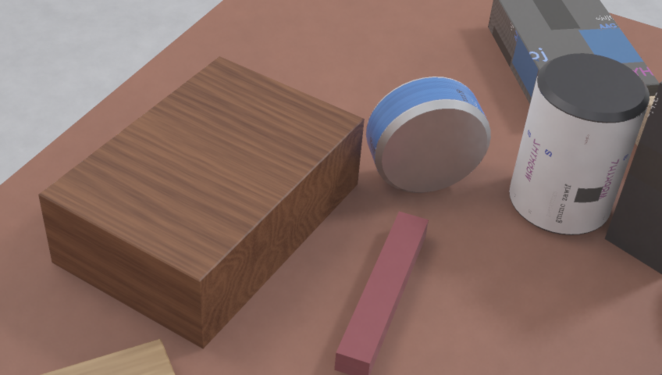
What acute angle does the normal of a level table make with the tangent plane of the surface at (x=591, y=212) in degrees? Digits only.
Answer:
0
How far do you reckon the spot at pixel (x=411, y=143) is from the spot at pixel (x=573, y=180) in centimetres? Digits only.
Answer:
11.2
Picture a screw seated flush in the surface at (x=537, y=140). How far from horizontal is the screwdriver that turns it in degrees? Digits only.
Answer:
0
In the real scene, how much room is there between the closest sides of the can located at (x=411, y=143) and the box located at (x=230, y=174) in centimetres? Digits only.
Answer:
0.6
